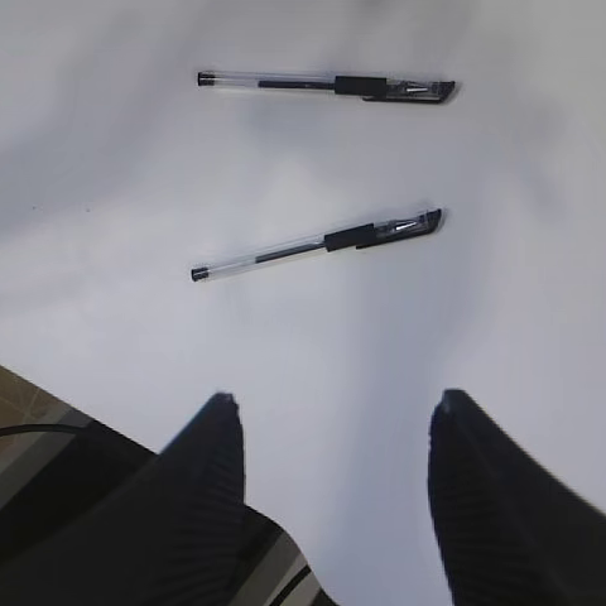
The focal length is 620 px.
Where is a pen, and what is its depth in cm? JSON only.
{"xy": [374, 234], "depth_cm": 35.4}
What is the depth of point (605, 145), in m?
0.342
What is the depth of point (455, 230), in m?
0.353
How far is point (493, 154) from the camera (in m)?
0.351
